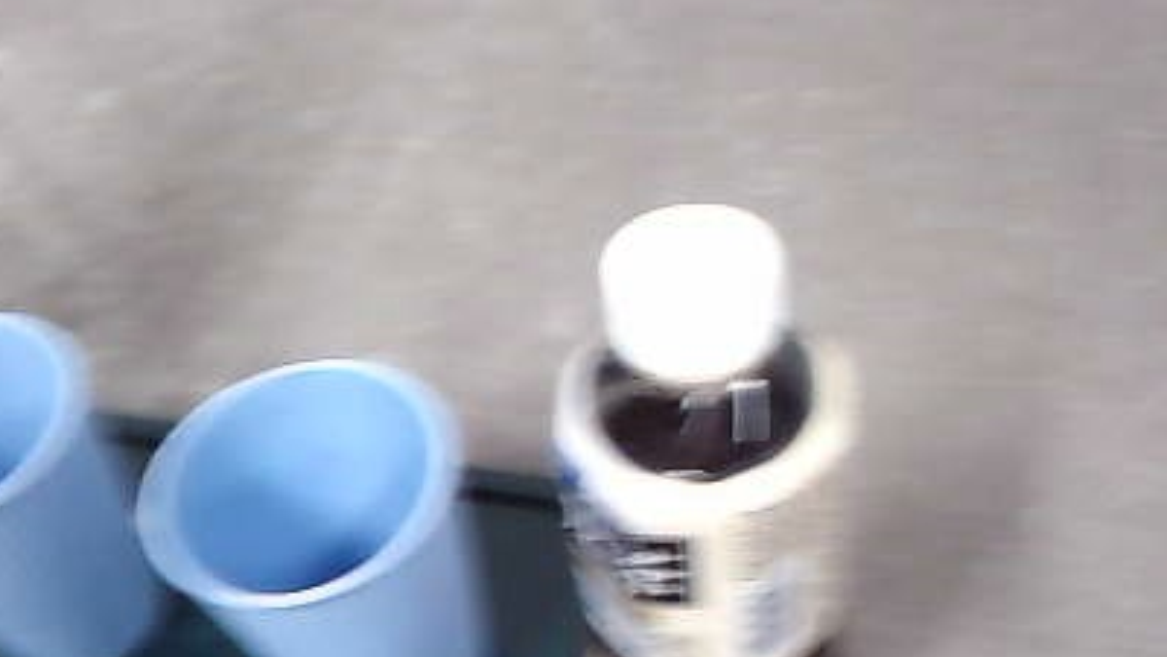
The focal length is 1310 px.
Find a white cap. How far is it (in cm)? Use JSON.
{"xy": [692, 275], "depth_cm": 24.7}
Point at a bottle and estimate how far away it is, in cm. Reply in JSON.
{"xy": [704, 421], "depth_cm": 25.7}
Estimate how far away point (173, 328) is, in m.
0.549
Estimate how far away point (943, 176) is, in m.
0.540
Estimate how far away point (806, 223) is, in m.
0.536
